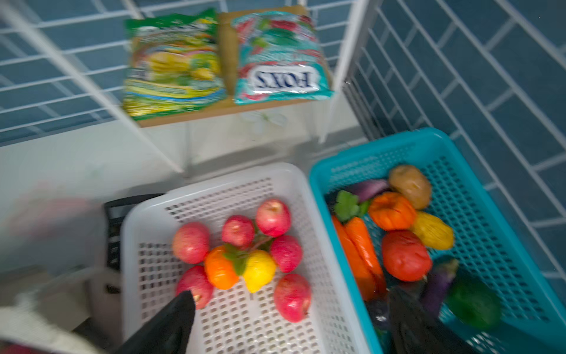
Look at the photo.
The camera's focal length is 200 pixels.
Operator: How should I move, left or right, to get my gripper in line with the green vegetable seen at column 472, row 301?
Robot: From what I can see, right.
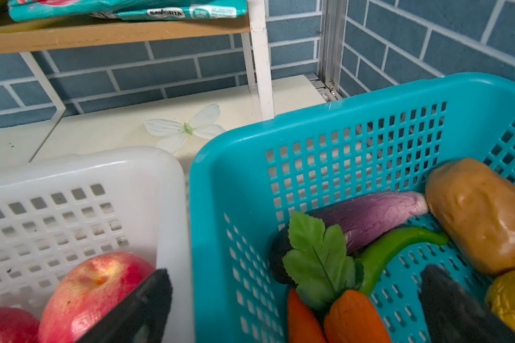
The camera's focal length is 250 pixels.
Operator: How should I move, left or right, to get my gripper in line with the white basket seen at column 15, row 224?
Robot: From what I can see, left.
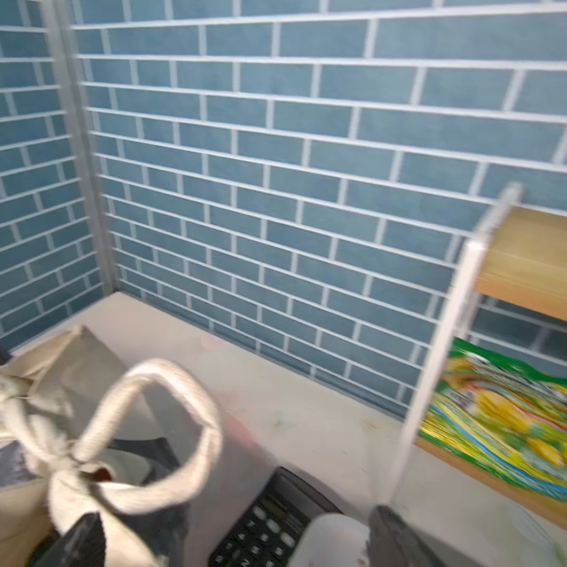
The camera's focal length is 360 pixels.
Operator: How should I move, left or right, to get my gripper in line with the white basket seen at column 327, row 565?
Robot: From what I can see, right.
